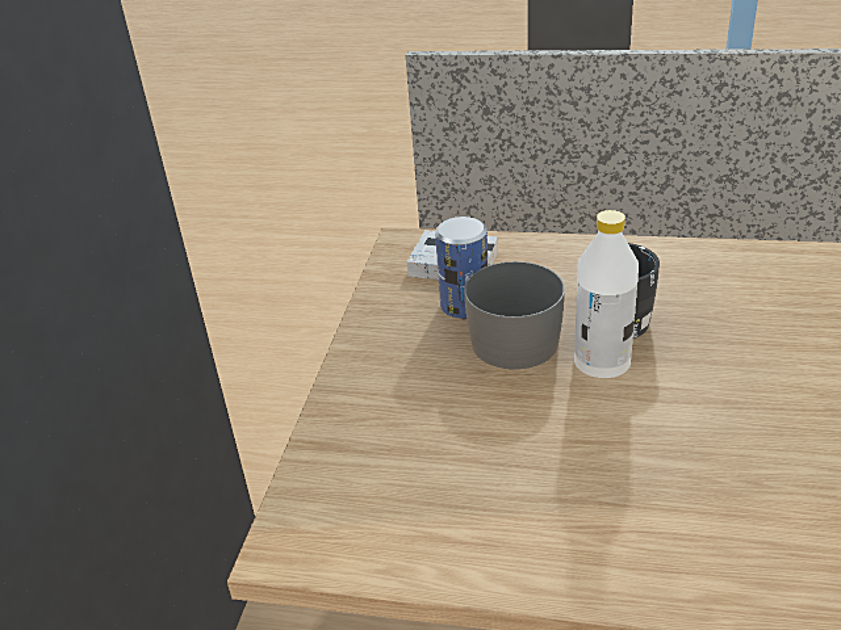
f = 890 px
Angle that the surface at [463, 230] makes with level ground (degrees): 0 deg
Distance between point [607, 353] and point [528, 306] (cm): 15.3 cm
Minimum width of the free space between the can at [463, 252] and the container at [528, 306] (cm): 1.0 cm
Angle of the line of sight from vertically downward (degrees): 55 deg
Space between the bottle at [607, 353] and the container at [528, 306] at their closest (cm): 1.8 cm
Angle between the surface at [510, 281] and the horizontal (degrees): 87 deg
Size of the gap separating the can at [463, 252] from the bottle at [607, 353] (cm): 14.2 cm
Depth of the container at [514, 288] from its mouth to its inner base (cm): 8.1 cm
